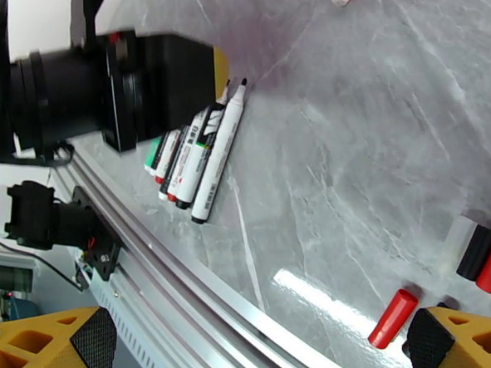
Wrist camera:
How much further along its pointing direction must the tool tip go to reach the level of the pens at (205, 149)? 238mm
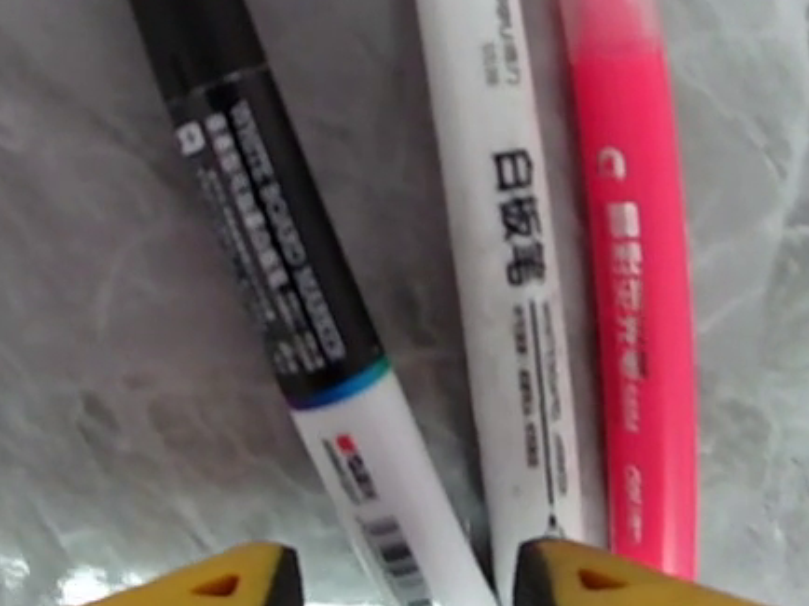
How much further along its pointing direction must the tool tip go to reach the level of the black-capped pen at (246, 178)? 29mm
